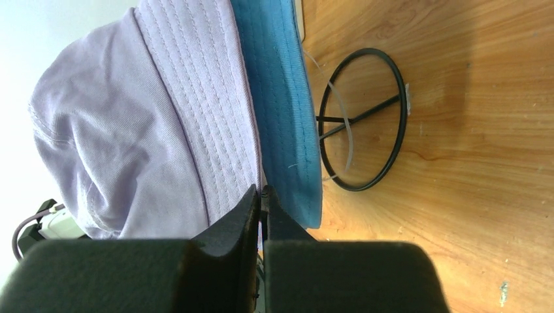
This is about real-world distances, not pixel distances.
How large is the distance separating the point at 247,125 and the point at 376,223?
171mm

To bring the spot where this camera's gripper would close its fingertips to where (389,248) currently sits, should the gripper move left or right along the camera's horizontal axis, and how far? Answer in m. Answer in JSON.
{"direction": "right", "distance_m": 0.020}

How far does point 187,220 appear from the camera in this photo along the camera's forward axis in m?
0.163

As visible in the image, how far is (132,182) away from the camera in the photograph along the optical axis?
16.8cm

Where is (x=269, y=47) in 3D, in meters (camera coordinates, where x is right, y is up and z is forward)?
(-0.002, 0.055, 0.144)

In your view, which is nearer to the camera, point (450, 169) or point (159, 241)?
point (159, 241)

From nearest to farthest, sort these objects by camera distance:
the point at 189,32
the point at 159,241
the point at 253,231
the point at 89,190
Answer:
1. the point at 159,241
2. the point at 253,231
3. the point at 189,32
4. the point at 89,190

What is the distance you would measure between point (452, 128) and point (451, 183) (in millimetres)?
37

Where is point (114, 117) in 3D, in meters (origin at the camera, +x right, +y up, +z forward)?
(-0.091, 0.021, 0.158)

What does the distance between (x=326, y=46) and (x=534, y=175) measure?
26.8 cm

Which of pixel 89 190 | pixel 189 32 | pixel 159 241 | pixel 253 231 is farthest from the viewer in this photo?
pixel 89 190

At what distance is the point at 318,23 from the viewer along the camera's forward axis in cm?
37.9

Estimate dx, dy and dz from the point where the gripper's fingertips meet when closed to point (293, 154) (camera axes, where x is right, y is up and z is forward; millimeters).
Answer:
(17, 20, 11)

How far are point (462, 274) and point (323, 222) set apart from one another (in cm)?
17.8

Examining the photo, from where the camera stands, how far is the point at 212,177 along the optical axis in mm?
156

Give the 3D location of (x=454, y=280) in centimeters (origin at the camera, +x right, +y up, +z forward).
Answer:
(11.7, -8.2, 18.1)

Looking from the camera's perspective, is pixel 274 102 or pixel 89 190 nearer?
pixel 274 102

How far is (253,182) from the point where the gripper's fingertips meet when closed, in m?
0.007

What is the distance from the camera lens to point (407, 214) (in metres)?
0.220

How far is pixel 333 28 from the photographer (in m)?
0.341

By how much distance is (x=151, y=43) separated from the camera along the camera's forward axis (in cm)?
15.0

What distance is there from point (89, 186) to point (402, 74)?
24.5 centimetres

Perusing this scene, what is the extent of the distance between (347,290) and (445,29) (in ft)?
0.735

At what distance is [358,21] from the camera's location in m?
0.293

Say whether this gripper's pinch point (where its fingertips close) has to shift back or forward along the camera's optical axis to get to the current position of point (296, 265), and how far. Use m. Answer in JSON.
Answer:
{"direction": "back", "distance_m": 0.117}

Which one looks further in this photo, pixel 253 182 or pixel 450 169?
pixel 450 169

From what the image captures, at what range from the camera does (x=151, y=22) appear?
0.146 m
